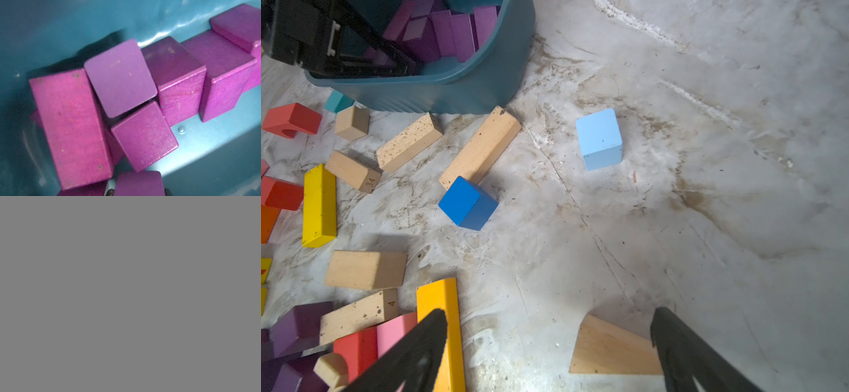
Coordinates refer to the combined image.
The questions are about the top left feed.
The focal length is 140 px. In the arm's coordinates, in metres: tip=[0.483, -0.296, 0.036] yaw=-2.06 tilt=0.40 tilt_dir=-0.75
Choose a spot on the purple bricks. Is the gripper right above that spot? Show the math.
Purple bricks: pixel (121, 77)
Spot straight below the gripper: (141, 195)
Error right in the image ≈ -0.013 m
Error up in the image ≈ 0.070 m
Image right, in the arm's axes = (cos(yaw), sin(yaw)) = (cos(-2.06), sin(-2.06)) = (-0.470, -0.883)
Image up, in the arm's axes = (-sin(yaw), cos(yaw)) = (0.883, -0.470)
Move = error right × image right + error up × image up = -0.013 × (-0.470, -0.883) + 0.070 × (0.883, -0.470) = (0.068, -0.021) m
Goal = tip + move = (0.483, -0.296) + (0.068, -0.021) = (0.551, -0.317) m
Length of the move = √(0.068² + (-0.021)²) = 0.071 m
Lined up (within 0.02 m)? 0.071 ≥ 0.02, so no
